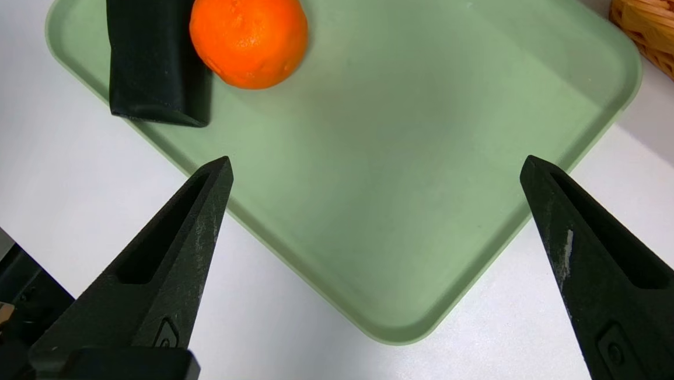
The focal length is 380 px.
Give the depth of the point at (463,252) relative to the camera. Reply in plain English.
Answer: The estimated depth of the point at (463,252) from the camera is 26.8 centimetres.
Is the distance from the camera to the point at (520,44) greater than the distance to the point at (41,231)? Yes or no?
Answer: No
How far off is the point at (507,156) from whoever took this picture? Reply in plain English.
Answer: The depth at the point at (507,156) is 26.5 centimetres.
what is distance of the point at (493,32) to the camera
Reply in plain English.
Answer: The depth at the point at (493,32) is 26.6 centimetres.
Find the distance between the point at (622,99) and the camera. Reply in plain English.
Answer: The z-distance from the camera to the point at (622,99) is 25.3 centimetres.
Compute the depth of the point at (311,362) in camera coordinates. Reply in plain English.
Answer: Looking through the camera, the point at (311,362) is about 28.4 centimetres away.
